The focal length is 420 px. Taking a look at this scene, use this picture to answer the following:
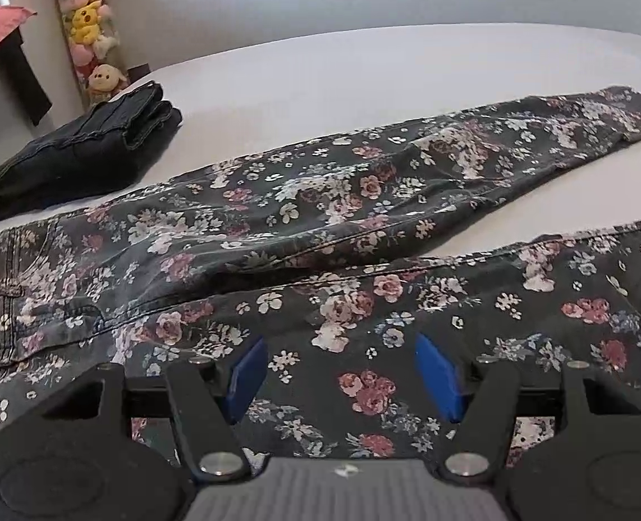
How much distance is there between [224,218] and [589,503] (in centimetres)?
33.9

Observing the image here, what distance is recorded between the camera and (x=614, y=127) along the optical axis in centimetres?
38.0

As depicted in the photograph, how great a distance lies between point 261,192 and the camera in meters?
0.381

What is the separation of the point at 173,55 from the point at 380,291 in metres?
2.093

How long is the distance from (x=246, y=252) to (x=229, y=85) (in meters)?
0.566

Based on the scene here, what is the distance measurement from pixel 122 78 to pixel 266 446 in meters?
2.147

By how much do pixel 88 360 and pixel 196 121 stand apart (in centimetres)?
44.8

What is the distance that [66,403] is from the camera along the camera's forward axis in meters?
0.076

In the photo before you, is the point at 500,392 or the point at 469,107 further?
the point at 469,107

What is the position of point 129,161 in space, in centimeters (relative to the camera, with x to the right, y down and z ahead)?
(-23.0, -11.4, 44.9)

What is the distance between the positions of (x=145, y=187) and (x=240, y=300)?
25.1cm

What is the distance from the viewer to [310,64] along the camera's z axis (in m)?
0.757

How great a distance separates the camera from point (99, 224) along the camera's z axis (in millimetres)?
353

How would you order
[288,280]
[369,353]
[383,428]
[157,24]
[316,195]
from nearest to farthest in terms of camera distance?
1. [383,428]
2. [369,353]
3. [288,280]
4. [316,195]
5. [157,24]

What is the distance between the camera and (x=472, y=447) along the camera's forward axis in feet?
0.208

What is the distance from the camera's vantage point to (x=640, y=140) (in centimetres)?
37.7

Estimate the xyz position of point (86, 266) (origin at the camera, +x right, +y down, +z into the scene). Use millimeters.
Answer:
(-206, 8, 322)

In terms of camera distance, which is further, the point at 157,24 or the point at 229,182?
the point at 157,24

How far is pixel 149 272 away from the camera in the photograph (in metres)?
0.295

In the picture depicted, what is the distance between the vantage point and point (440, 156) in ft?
1.202

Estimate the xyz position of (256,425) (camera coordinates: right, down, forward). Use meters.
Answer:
(-0.035, 0.087, 0.206)

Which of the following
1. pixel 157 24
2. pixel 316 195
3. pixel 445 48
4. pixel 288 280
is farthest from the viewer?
pixel 157 24

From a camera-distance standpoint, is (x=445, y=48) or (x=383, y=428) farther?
(x=445, y=48)
